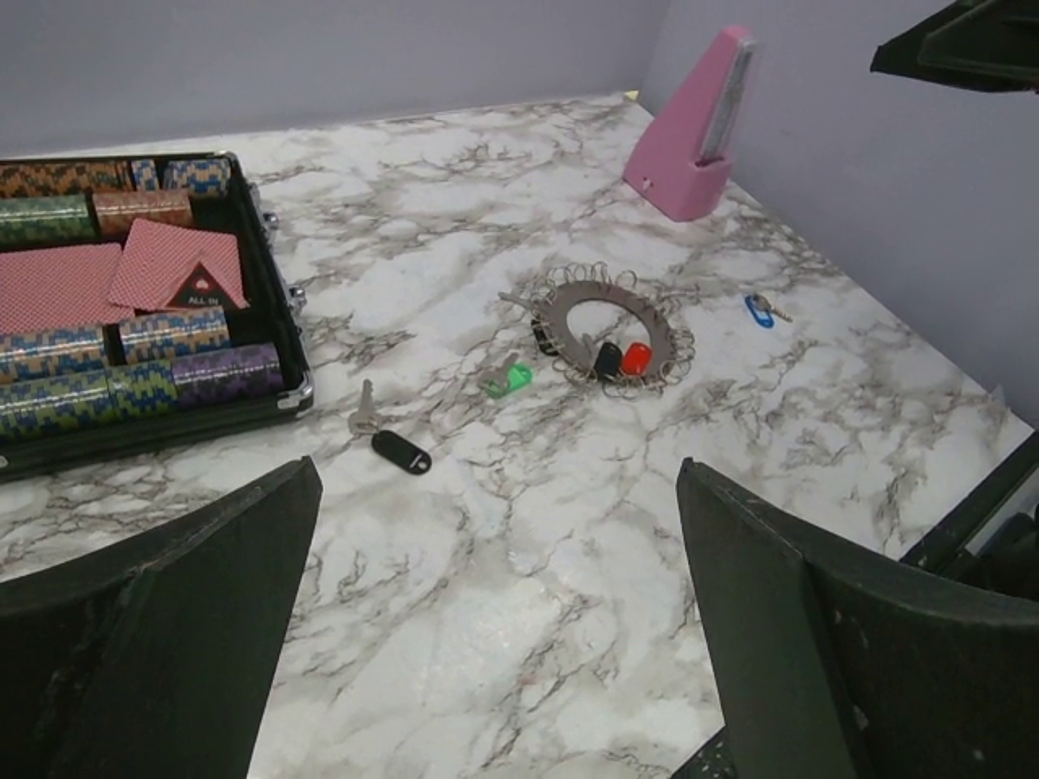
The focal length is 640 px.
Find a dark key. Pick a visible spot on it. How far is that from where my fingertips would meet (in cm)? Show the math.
Where the fingertips would meet: pixel (496, 477), depth ≈ 14.9 cm
Dark key: pixel (398, 450), depth ≈ 47.0 cm
Forward = object depth - fingertip depth = 47.0 - 14.9 = 32.1 cm
Right of the fingertips ≈ -8.6 cm
Down from the fingertips ≈ 2.1 cm
Distance = sqrt(forward^2 + right^2 + down^2) = sqrt(32.1^2 + (-8.6)^2 + 2.1^2) = 33.3 cm
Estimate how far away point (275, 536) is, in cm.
12.3
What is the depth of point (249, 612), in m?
0.11
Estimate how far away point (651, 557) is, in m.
0.47
